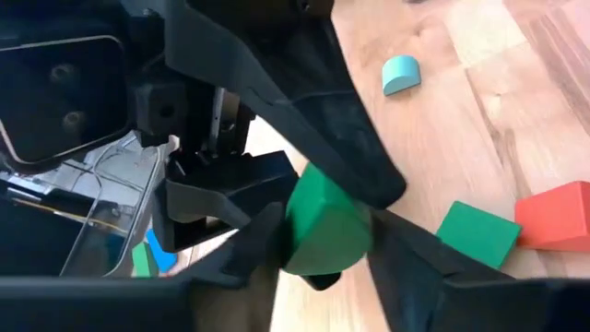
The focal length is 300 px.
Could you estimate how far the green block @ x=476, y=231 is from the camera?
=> About 6.8 inches.
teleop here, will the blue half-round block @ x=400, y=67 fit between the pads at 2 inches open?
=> Yep.
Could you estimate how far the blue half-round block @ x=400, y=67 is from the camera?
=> 11.1 inches or so.
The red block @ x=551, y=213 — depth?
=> About 6.1 inches.
